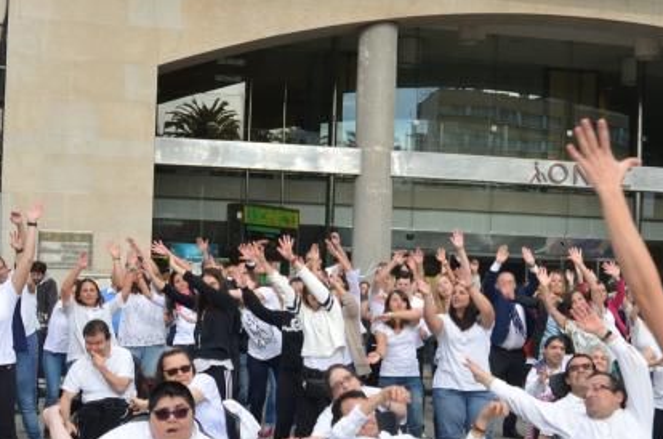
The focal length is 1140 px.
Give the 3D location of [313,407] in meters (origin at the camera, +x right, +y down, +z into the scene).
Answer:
(-0.16, 1.69, 10.16)

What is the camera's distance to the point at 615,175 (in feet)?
9.24

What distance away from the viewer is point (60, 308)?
11.4 m

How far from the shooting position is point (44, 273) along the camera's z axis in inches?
527

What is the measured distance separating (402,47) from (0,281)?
1184 cm

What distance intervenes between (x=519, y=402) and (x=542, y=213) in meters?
14.4

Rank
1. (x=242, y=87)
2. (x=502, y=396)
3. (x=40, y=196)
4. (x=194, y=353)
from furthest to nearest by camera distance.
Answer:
(x=242, y=87) → (x=40, y=196) → (x=194, y=353) → (x=502, y=396)

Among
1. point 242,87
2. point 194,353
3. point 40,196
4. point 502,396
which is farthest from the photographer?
point 242,87

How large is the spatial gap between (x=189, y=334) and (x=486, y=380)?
5539 mm

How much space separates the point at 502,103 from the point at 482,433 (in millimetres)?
14972

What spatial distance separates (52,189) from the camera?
1653 cm

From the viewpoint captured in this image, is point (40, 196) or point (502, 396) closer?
point (502, 396)

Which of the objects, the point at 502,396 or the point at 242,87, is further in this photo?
the point at 242,87

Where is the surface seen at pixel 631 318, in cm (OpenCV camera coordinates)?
(287, 94, 1067)

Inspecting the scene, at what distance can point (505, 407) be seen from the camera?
6.11 metres

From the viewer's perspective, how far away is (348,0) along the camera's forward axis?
1765cm

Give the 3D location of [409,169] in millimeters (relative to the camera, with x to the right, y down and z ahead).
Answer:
(1253, -797, 18289)

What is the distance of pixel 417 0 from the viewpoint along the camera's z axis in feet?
58.4

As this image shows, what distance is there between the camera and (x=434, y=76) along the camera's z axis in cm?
2038

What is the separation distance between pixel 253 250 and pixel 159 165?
6638 mm

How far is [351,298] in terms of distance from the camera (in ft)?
34.9

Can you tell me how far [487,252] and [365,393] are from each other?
14.0 meters

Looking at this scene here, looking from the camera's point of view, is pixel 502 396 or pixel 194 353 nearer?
pixel 502 396
